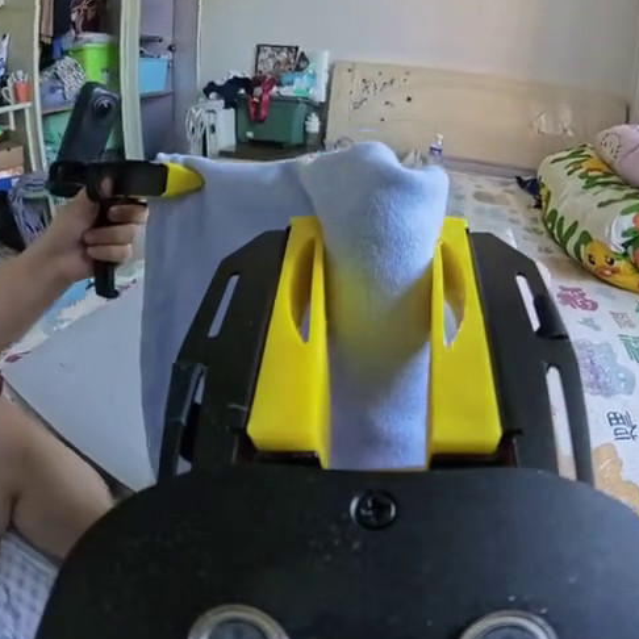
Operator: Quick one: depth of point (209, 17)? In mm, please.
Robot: Looks like 2582 mm.
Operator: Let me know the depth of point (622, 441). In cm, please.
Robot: 61 cm.
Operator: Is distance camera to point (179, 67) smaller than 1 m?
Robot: no
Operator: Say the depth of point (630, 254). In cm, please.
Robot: About 99 cm.
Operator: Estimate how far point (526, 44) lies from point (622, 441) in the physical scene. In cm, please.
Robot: About 270 cm apart.
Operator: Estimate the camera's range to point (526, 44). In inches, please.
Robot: Estimated at 74 in.
